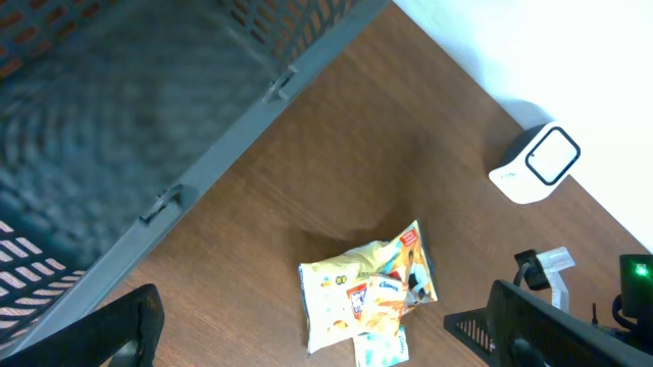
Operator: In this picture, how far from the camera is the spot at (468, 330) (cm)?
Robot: I'd estimate 36.4 cm.
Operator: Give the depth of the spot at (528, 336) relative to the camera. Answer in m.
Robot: Maybe 0.076 m.
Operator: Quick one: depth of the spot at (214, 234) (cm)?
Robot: Its depth is about 45.0 cm.
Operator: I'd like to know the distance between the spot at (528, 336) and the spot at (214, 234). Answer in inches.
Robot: The distance is about 16.8 in.
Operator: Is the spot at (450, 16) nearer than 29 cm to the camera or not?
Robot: No
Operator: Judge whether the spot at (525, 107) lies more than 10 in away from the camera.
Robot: Yes
